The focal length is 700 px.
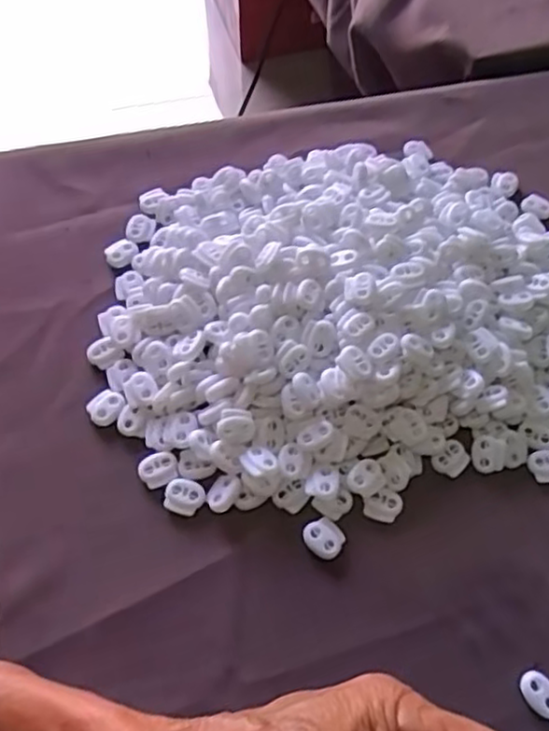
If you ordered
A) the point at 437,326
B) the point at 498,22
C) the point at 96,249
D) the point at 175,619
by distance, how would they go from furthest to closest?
1. the point at 498,22
2. the point at 96,249
3. the point at 437,326
4. the point at 175,619

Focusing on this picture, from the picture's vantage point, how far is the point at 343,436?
403 mm

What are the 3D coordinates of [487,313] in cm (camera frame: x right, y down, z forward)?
(13.3, -3.2, 42.8)

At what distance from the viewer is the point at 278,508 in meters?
0.397

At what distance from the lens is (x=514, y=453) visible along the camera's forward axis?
1.333ft

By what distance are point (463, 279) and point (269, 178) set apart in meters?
0.154

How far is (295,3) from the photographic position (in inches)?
46.52

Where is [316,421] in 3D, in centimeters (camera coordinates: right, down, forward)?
(2.4, 3.2, 40.2)

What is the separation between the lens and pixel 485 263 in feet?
1.465

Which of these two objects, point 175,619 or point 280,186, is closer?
point 175,619

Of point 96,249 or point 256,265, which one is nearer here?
point 256,265

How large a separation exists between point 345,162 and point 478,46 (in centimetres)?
18.9

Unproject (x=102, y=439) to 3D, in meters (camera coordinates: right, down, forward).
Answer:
(-0.101, 0.044, 0.419)

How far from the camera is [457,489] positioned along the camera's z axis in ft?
1.321

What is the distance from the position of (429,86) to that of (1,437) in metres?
0.420

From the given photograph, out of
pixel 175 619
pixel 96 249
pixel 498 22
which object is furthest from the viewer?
pixel 498 22

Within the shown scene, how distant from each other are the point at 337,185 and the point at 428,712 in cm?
35.0

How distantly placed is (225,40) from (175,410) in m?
1.253

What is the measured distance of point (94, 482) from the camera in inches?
16.03

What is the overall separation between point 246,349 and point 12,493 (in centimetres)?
15.6

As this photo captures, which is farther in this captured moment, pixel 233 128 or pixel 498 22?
pixel 498 22

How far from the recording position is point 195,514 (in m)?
0.397

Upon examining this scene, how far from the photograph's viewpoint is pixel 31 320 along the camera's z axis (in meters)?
0.454
